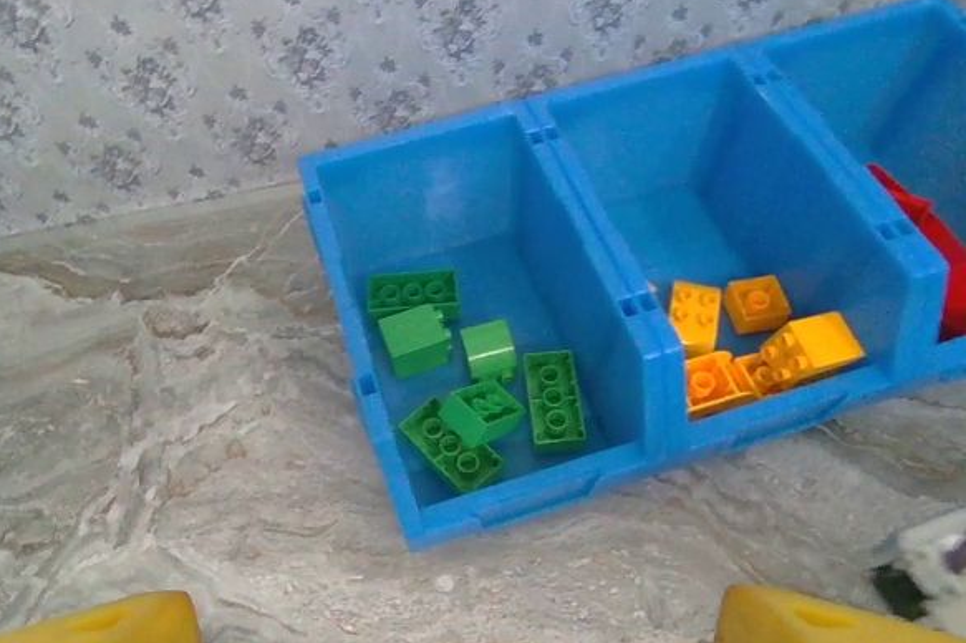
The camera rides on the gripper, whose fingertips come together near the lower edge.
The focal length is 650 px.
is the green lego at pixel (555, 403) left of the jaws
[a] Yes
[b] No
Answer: b
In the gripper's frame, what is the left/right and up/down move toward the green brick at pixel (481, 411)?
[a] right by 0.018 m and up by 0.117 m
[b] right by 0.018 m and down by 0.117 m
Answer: b
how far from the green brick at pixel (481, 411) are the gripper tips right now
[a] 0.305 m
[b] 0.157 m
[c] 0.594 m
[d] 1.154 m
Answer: a
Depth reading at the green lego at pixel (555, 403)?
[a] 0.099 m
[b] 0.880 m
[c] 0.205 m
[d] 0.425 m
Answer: d
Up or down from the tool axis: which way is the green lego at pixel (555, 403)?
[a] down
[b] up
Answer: a
